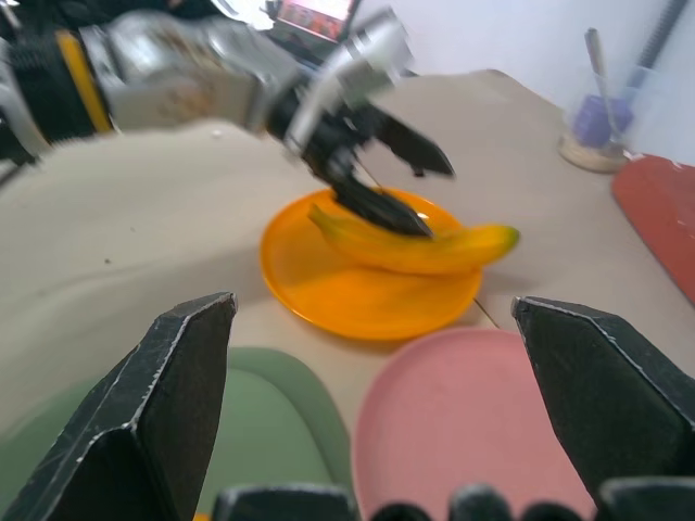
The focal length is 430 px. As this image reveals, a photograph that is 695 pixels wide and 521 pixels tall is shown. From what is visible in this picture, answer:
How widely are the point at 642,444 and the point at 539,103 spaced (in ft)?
2.43

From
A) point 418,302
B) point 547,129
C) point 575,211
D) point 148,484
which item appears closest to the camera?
point 148,484

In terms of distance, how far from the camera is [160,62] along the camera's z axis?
0.25 m

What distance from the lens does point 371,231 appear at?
0.35 meters

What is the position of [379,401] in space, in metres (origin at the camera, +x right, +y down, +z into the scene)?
(0.025, 0.092, 0.279)

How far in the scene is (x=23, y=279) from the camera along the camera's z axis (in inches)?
13.84

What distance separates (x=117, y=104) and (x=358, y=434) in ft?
0.79

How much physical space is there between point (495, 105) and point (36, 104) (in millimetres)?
627

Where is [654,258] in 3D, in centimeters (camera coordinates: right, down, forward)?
(31.1, -0.1, 42.3)

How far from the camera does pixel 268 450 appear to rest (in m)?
0.26

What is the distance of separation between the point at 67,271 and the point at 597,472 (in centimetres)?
39.9

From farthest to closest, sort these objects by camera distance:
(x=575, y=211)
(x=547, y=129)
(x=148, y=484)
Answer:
1. (x=547, y=129)
2. (x=575, y=211)
3. (x=148, y=484)

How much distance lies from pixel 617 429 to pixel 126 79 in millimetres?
275

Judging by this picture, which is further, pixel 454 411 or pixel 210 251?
pixel 210 251

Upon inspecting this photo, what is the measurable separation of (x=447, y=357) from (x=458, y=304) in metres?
0.05

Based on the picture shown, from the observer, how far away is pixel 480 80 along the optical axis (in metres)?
0.75

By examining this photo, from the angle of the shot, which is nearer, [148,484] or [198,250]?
[148,484]

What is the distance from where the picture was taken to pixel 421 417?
0.915 ft

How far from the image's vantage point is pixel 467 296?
35.0cm

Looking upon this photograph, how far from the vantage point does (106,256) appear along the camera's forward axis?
37.7 centimetres

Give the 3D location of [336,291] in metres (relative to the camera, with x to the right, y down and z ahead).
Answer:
(-0.004, 0.026, 0.359)

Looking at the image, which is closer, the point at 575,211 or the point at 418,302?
the point at 418,302

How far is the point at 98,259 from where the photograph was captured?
37.3 centimetres
